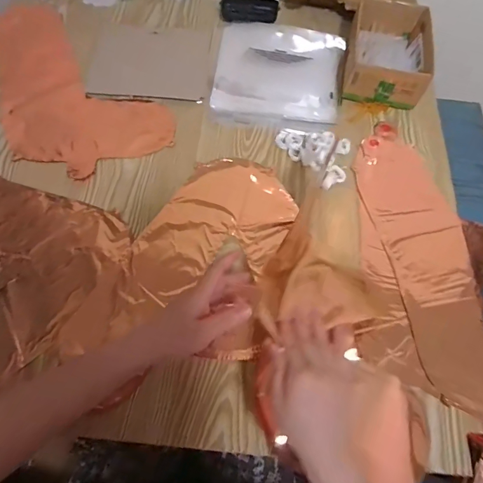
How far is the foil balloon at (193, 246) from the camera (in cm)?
50.5
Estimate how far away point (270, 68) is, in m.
0.624
